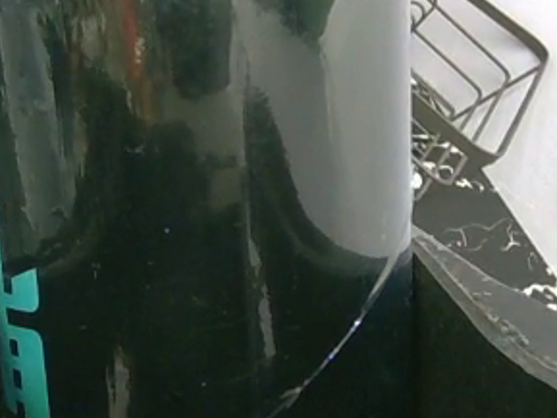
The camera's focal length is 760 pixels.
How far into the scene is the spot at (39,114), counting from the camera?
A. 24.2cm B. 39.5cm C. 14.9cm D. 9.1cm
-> D.
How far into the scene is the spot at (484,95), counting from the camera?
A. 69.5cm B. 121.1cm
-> A.
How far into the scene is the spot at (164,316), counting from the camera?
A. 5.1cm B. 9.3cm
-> B.
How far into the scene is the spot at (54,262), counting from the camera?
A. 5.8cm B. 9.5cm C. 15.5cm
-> B.
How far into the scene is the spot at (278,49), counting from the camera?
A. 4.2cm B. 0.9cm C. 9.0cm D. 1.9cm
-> C.
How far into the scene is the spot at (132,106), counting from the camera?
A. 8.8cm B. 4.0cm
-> A.
